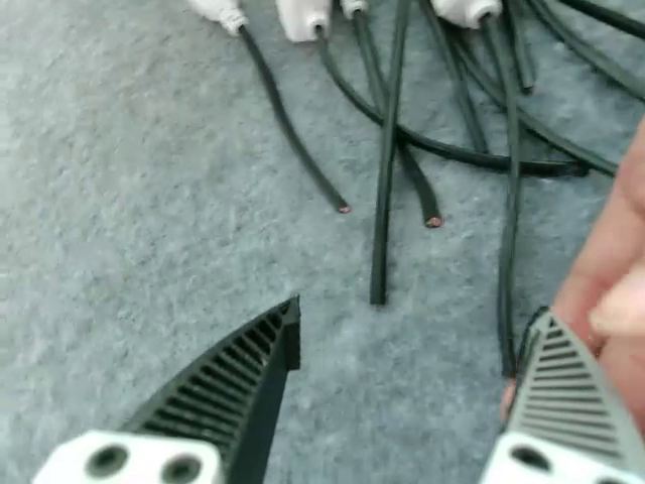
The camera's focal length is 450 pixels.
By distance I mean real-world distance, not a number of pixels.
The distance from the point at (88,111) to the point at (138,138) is 3.9 centimetres.
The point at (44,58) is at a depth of 25.8 centimetres.
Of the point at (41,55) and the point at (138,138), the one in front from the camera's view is the point at (138,138).
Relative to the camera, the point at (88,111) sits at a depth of 23.5 centimetres.
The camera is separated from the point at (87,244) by 21.1 centimetres.
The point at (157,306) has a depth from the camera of 19.1 centimetres.
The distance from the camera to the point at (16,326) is 20.9 centimetres.
